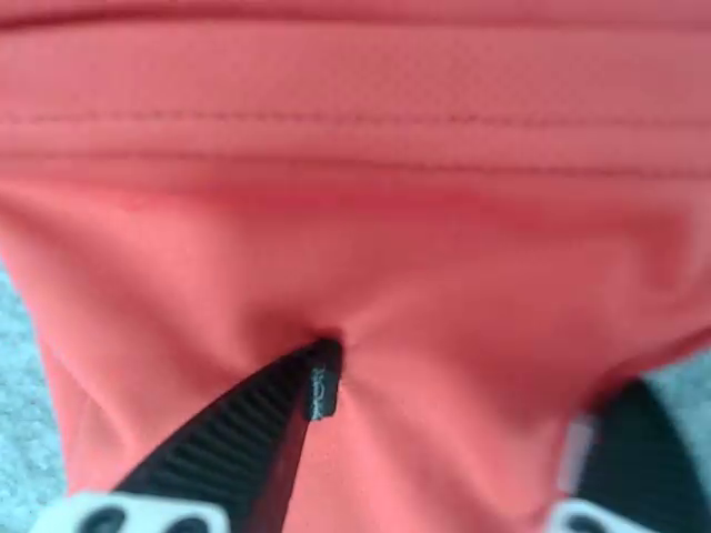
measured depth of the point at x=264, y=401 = 10.2 centimeters
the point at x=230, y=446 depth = 9.1 centimeters
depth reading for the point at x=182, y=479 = 8.4 centimeters
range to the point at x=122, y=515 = 7.2 centimeters
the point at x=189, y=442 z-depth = 9.1 centimeters
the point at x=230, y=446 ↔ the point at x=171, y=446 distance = 1.0 centimeters
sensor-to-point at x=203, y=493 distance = 8.2 centimeters
